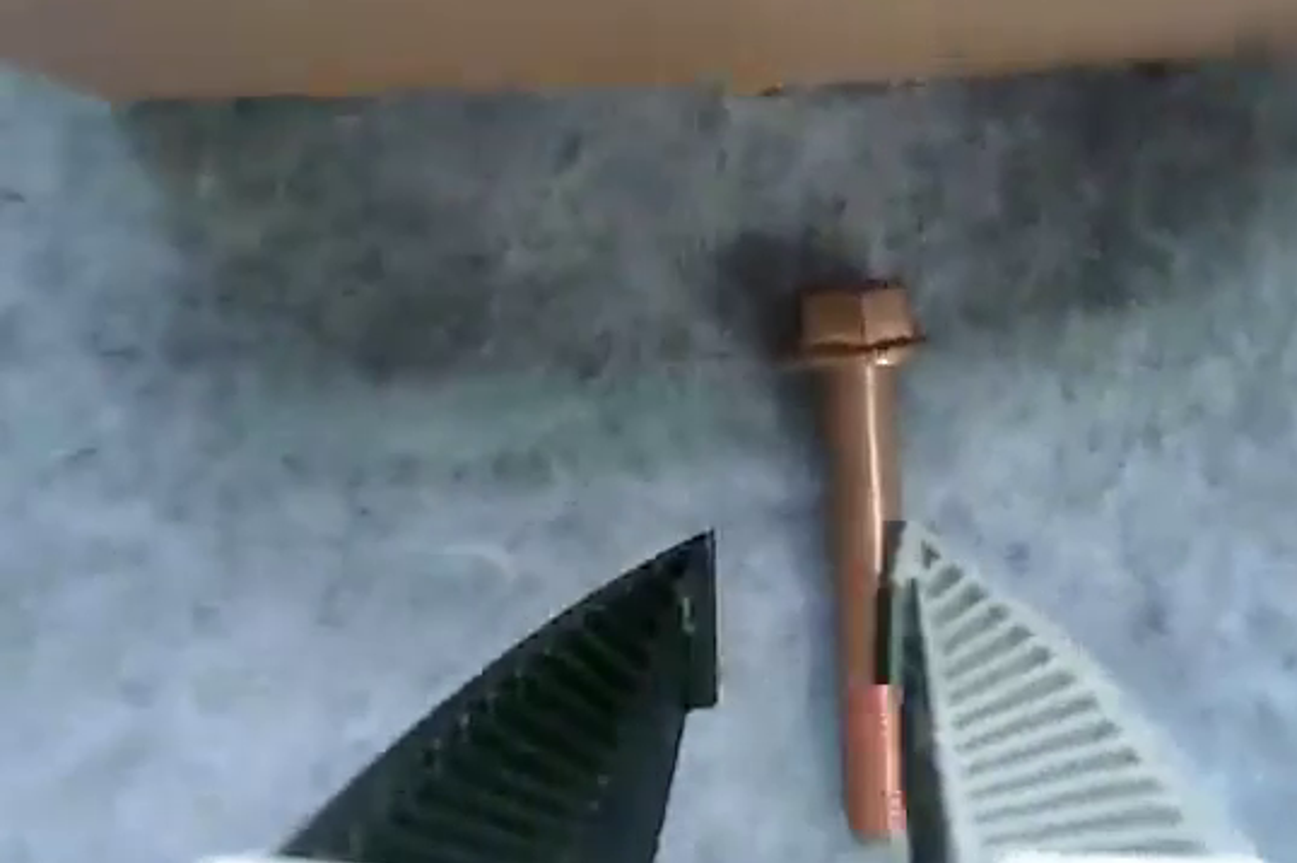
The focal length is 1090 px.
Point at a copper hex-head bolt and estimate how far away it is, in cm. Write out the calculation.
Location: (859, 333)
Endpoints: (843, 766), (860, 287)
Span in the image = √((860 - 843)² + (766 - 287)²) = 479 px
True span ≈ 6.3 cm
Depth = focal length · true span / span in the image = 1090 · 6.3 / 479 = 14.3 cm
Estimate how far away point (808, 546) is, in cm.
14.1
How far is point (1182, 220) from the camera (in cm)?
14.3
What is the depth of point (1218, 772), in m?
0.15
